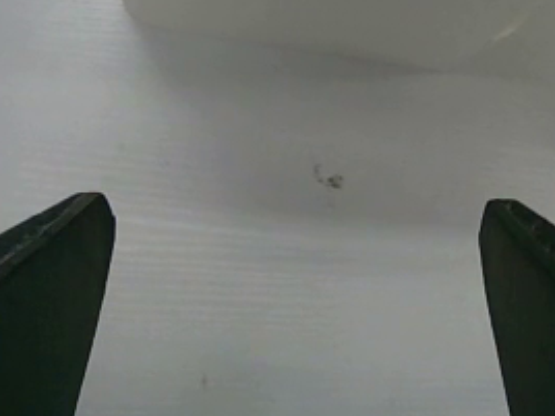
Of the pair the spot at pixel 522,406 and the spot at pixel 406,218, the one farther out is the spot at pixel 406,218.
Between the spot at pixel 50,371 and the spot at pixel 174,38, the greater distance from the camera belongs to the spot at pixel 174,38.
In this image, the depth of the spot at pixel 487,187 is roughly 41.5 centimetres.
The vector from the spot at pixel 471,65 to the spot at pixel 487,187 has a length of 6.5 centimetres.
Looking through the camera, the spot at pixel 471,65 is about 41.6 centimetres away.
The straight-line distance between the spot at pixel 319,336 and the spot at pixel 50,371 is 29.4 centimetres.
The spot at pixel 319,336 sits 40.9 centimetres from the camera.
